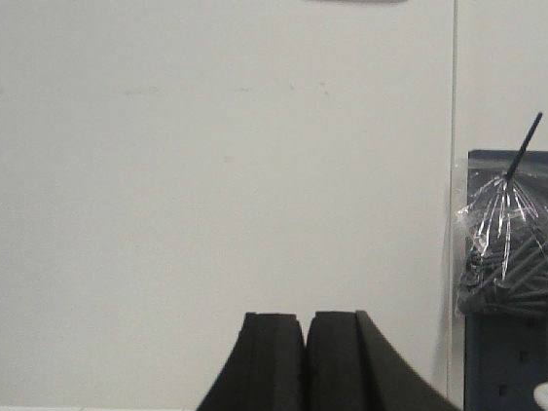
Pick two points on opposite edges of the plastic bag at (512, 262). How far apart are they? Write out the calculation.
True span ~ 24.0 cm
Endpoints: (510, 314), (516, 171)
Span in the image = sqrt((516 - 510)**2 + (314 - 171)**2) = 143 px
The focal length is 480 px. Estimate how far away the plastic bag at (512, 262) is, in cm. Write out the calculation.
Distance from the camera = focal length * true span / span in the image = 480 * 24.0 / 143 = 80.6 cm
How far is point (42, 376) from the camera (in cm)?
83.9
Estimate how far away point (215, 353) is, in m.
0.85
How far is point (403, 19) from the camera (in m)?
0.87
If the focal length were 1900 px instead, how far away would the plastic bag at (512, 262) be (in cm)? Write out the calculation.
Distance from the camera = focal length * true span / span in the image = 1900 * 24.0 / 143 = 318.9 cm
